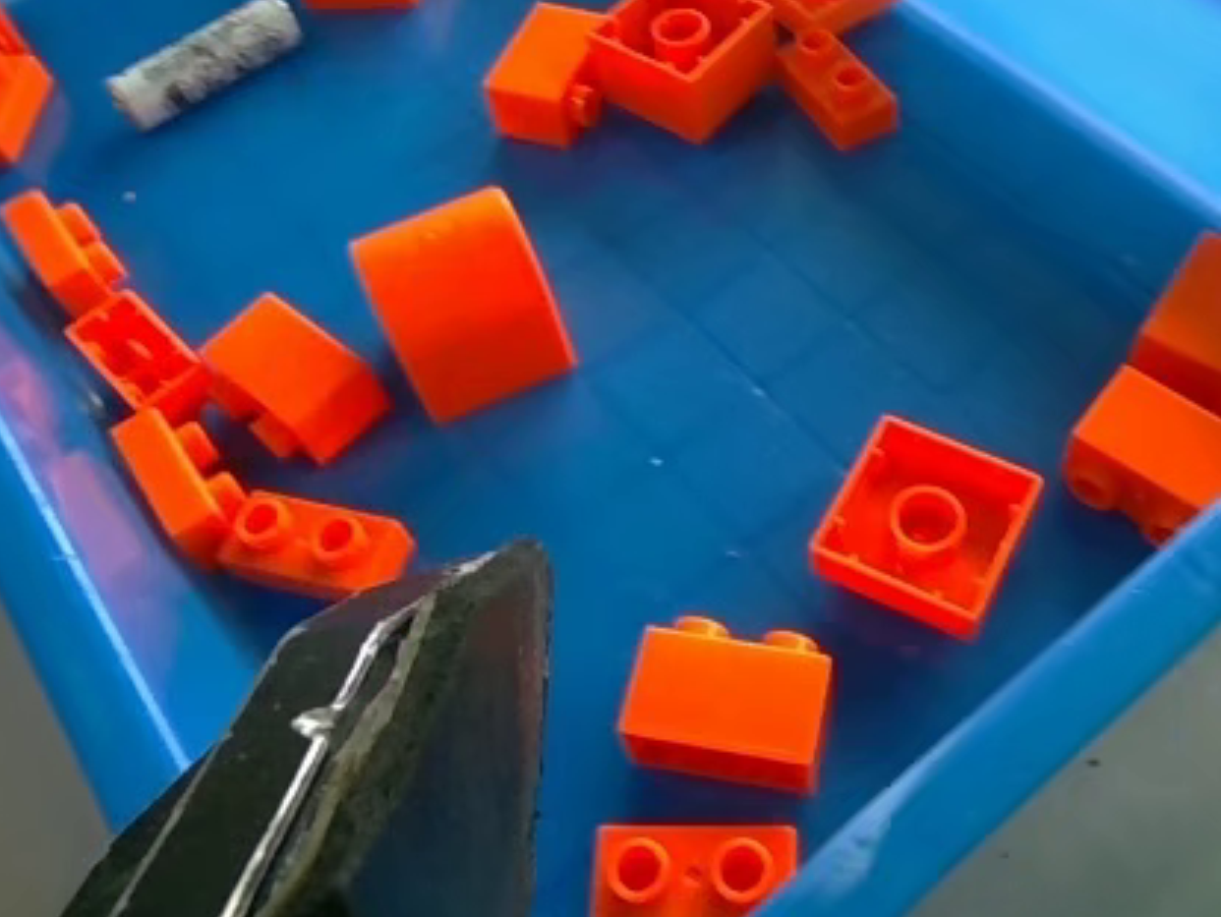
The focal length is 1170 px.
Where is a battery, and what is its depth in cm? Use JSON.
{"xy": [204, 60], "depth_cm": 27.6}
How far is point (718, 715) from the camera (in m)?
0.18
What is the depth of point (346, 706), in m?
0.07
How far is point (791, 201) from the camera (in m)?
0.25
